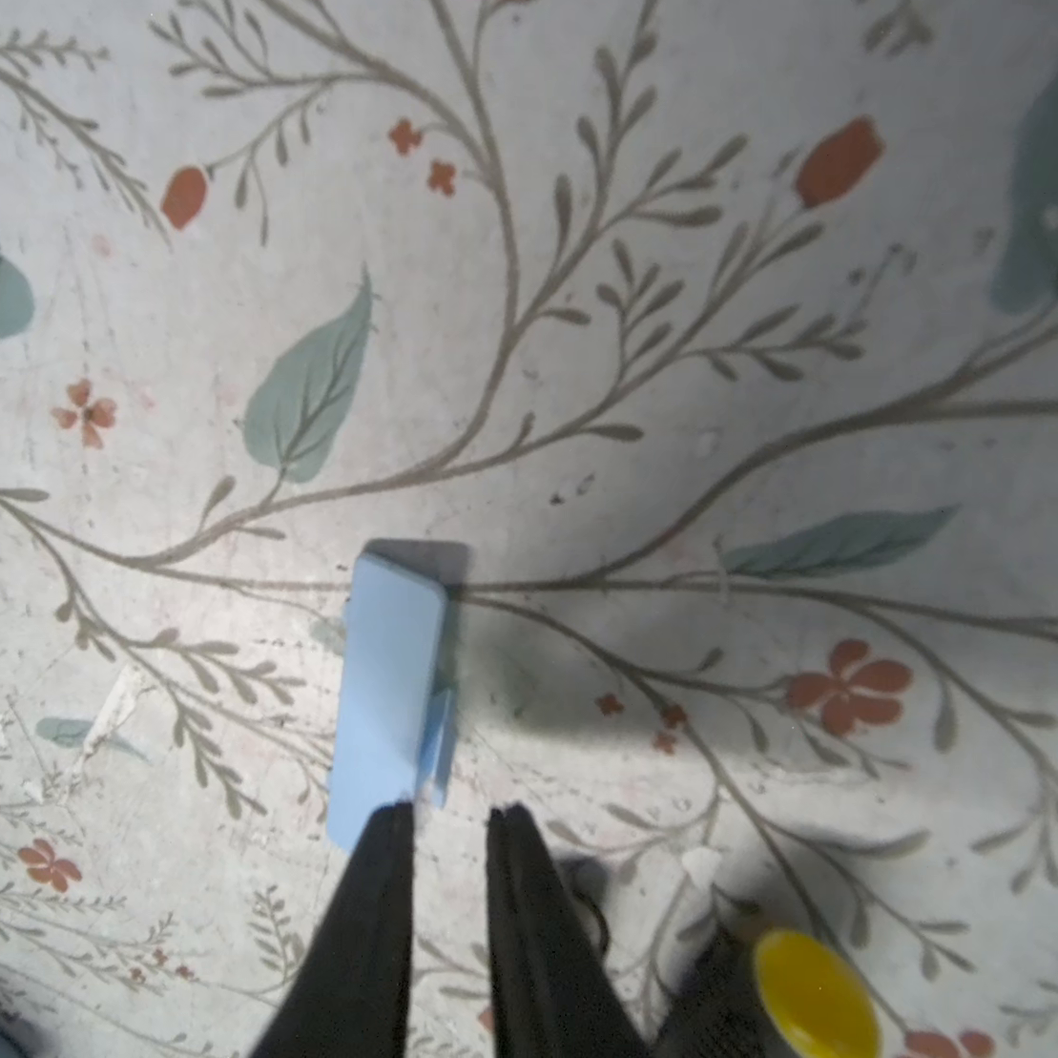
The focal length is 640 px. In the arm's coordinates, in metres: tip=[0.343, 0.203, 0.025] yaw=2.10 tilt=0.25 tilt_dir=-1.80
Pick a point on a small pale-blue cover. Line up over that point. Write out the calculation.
Small pale-blue cover: pixel (391, 696)
Where the gripper would land: (479, 748)
Gap right in the image ≈ -0.015 m
Gap up in the image ≈ 0.010 m
Image right, in the arm's axes = (cos(yaw), sin(yaw)) = (cos(2.10), sin(2.10)) = (-0.505, 0.863)
Image up, in the arm's axes = (-sin(yaw), cos(yaw)) = (-0.863, -0.505)
Move = gap right × image right + gap up × image up = -0.015 × (-0.505, 0.863) + 0.010 × (-0.863, -0.505) = (-0.001, -0.018) m
Target = tip + move = (0.343, 0.203) + (-0.001, -0.018) = (0.342, 0.185) m
Distance to move = √((-0.001)² + (-0.018)²) = 0.018 m
Lined up before moving (within 0.02 m)? 0.018 < 0.02, so yes
